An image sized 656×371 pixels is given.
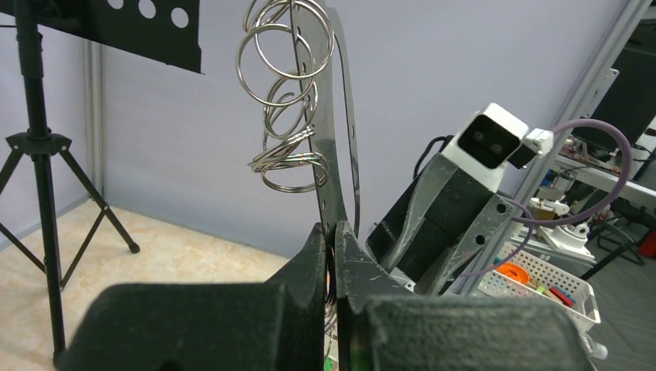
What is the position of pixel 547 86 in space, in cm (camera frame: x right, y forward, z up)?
(44.1, 68.2, 20.5)

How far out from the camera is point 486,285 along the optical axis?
91.6cm

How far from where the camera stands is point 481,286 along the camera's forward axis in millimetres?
922

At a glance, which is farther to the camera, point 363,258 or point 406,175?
point 406,175

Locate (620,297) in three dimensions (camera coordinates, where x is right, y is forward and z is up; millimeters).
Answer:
(2330, 2678, -912)

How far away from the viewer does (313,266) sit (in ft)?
0.304

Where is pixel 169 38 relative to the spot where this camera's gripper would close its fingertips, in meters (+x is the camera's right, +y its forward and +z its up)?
(-0.207, 0.270, 0.206)

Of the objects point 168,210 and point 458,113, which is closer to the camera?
point 458,113

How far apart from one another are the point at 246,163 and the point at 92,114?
0.379m

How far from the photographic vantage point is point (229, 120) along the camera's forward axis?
781mm

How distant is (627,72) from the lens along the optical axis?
733 millimetres

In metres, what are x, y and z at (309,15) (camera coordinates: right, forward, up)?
(-0.008, 0.115, 0.059)

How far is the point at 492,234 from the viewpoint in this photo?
0.837ft

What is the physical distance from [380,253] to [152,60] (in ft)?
2.401

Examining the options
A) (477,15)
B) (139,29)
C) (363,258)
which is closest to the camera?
(363,258)

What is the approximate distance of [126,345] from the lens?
3.0 centimetres

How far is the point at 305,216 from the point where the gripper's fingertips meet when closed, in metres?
0.717

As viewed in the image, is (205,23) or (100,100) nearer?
(205,23)

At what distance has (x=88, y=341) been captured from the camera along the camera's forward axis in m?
0.030

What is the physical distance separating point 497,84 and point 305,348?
2.505ft

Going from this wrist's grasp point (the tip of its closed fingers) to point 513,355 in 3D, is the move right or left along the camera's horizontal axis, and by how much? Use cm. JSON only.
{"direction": "right", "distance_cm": 1.6}

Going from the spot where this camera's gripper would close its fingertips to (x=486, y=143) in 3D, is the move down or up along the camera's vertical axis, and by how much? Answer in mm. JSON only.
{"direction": "up", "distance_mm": 54}

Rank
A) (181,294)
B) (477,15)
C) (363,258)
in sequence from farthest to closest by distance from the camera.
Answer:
1. (477,15)
2. (363,258)
3. (181,294)

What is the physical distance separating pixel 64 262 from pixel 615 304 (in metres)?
3.404

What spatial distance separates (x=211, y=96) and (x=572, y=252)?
4.342 feet

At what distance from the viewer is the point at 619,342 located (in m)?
2.146

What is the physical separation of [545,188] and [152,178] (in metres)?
1.091
